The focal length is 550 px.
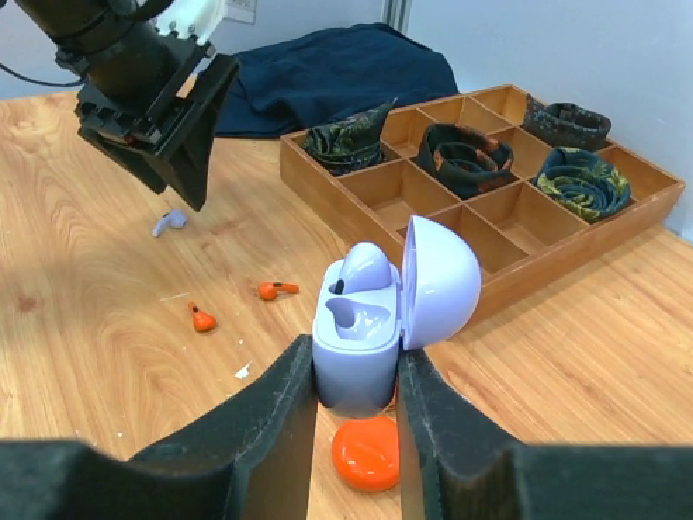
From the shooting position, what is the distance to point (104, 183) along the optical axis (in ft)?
1.783

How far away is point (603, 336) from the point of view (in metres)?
0.446

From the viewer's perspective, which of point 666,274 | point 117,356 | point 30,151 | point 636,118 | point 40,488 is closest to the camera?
point 40,488

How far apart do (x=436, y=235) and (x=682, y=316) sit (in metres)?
0.451

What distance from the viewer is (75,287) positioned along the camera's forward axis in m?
0.436

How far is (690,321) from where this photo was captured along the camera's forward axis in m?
0.470

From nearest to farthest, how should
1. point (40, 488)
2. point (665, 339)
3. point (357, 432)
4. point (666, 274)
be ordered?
point (40, 488) → point (357, 432) → point (665, 339) → point (666, 274)

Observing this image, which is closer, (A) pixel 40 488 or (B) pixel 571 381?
(A) pixel 40 488

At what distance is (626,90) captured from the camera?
0.611 meters

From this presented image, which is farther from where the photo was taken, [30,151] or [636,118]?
[636,118]

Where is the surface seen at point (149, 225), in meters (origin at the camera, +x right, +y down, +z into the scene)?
(-0.175, -0.030, 0.501)

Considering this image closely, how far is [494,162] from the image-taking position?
533mm

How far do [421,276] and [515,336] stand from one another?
0.347 metres

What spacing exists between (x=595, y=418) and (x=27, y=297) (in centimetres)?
43.2

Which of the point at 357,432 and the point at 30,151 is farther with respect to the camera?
the point at 30,151

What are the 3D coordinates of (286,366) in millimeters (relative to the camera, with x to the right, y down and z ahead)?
(-13, 23, 120)

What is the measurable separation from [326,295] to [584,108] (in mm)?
634

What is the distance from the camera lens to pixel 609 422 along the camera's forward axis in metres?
0.380

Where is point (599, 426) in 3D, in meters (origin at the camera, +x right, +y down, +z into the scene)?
(0.182, 0.120, 0.378)

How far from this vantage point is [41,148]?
1.900 ft

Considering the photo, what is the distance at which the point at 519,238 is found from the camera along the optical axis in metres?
0.533

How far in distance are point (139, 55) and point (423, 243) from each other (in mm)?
317

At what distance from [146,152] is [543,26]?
52.9 cm
